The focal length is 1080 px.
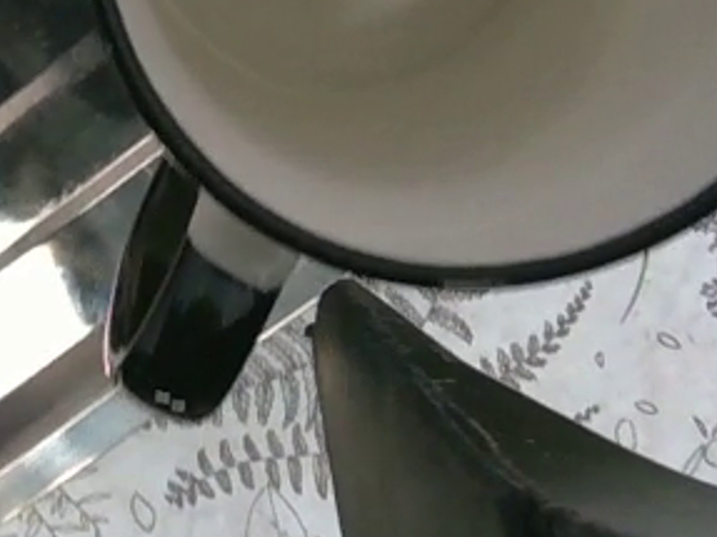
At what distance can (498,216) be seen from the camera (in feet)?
0.422

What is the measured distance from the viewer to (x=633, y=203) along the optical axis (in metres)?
0.129

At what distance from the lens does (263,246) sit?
5.18 inches

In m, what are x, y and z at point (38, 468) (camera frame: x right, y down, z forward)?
(-0.067, 0.042, 0.224)

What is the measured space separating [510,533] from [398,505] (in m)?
0.033

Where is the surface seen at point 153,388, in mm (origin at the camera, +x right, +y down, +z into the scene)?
(-26, 15, 133)

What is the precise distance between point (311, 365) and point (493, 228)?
0.111 m

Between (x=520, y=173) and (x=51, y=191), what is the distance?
0.108 m

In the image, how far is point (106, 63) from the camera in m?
0.203

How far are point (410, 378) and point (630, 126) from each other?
0.159ft

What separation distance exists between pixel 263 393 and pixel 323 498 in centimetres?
2.8

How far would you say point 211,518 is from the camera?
0.787 feet

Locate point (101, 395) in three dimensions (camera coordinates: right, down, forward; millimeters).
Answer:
(-53, 26, 220)

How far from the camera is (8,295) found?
213 millimetres

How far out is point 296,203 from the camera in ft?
0.395

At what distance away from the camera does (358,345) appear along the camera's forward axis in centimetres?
12.5

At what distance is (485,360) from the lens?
9.46 inches
